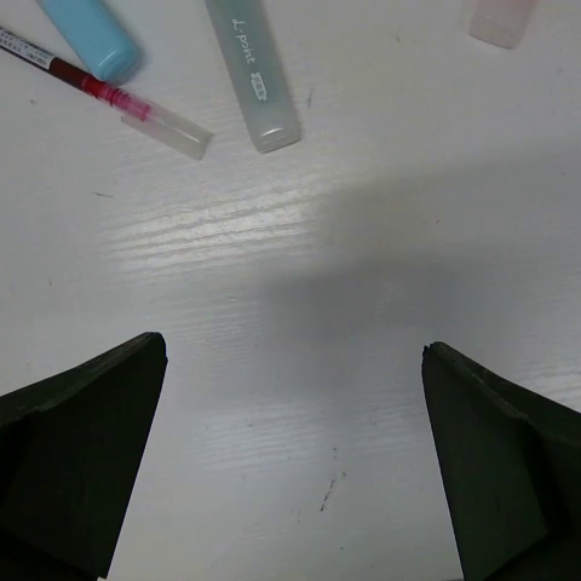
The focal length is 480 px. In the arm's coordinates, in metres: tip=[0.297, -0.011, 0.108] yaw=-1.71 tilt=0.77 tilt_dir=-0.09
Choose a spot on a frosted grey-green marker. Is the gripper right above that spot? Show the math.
Frosted grey-green marker: pixel (252, 73)
Where the gripper would land: (307, 306)
Offset right in the image ≈ -0.026 m
Offset up in the image ≈ 0.114 m
Image right, in the arm's axes = (cos(yaw), sin(yaw)) = (cos(-1.71), sin(-1.71)) = (-0.139, -0.990)
Image up, in the arm's axes = (-sin(yaw), cos(yaw)) = (0.990, -0.139)
Move = offset right * image right + offset up * image up = -0.026 * (-0.139, -0.990) + 0.114 * (0.990, -0.139) = (0.116, 0.010) m
Goal = tip + move = (0.297, -0.011) + (0.116, 0.010) = (0.413, -0.001) m
Distance to move = sqrt(0.116^2 + 0.010^2) = 0.116 m
Lined up (within 0.02 m)? 0.116 >= 0.02, so no
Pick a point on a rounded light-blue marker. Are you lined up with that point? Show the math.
Rounded light-blue marker: pixel (92, 34)
Where the gripper would land: (307, 306)
Offset right in the image ≈ -0.098 m
Offset up in the image ≈ 0.128 m
Image right, in the arm's axes = (cos(yaw), sin(yaw)) = (cos(-1.71), sin(-1.71)) = (-0.139, -0.990)
Image up, in the arm's axes = (-sin(yaw), cos(yaw)) = (0.990, -0.139)
Move = offset right * image right + offset up * image up = -0.098 * (-0.139, -0.990) + 0.128 * (0.990, -0.139) = (0.140, 0.079) m
Goal = tip + move = (0.297, -0.011) + (0.140, 0.079) = (0.437, 0.068) m
Distance to move = sqrt(0.140^2 + 0.079^2) = 0.161 m
Lined up (within 0.02 m)? 0.161 >= 0.02, so no
